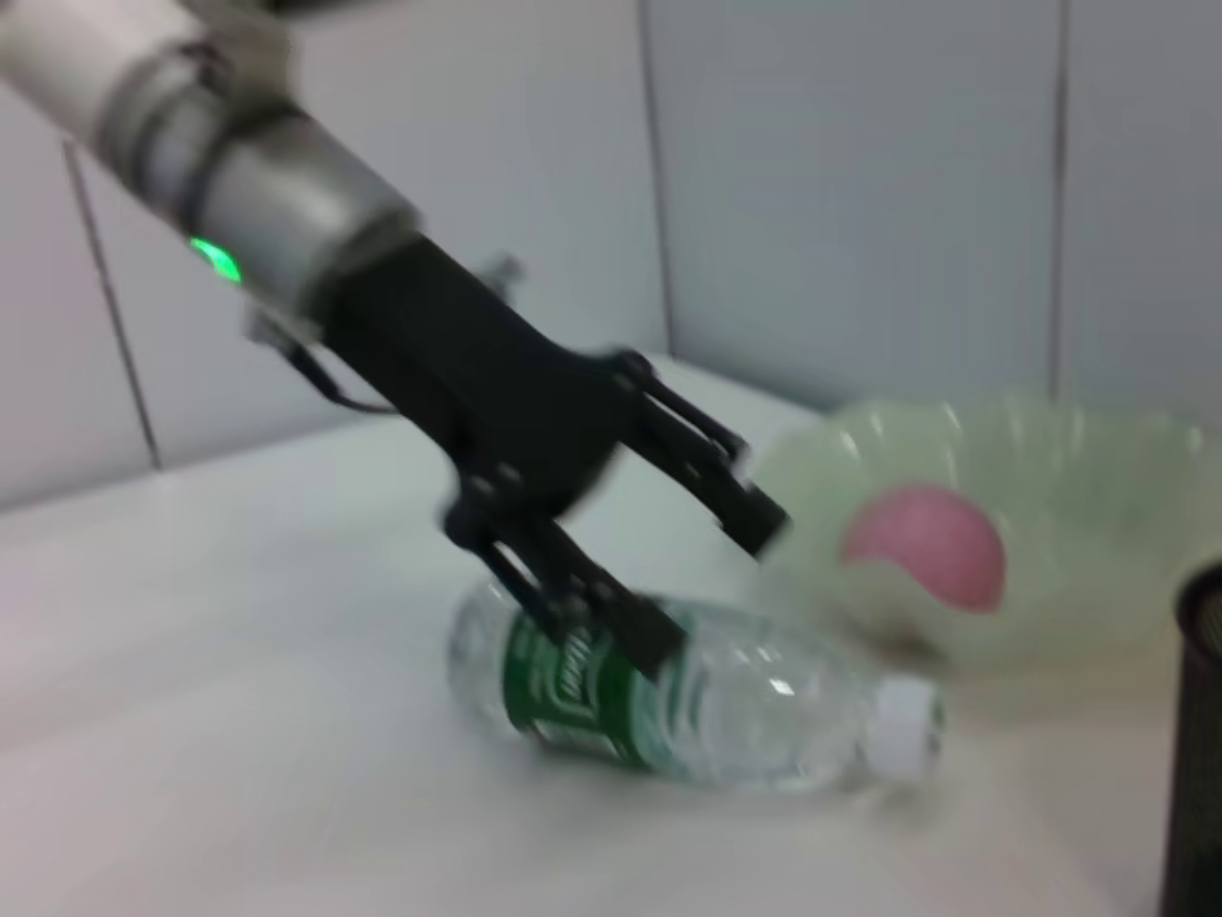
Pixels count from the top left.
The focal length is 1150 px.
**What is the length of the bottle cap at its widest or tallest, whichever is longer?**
Probably 3.2 cm.

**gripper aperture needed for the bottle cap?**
2.1 cm or so.

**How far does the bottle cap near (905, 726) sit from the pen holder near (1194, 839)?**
Around 9.2 cm.

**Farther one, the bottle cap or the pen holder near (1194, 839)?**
The bottle cap is further.

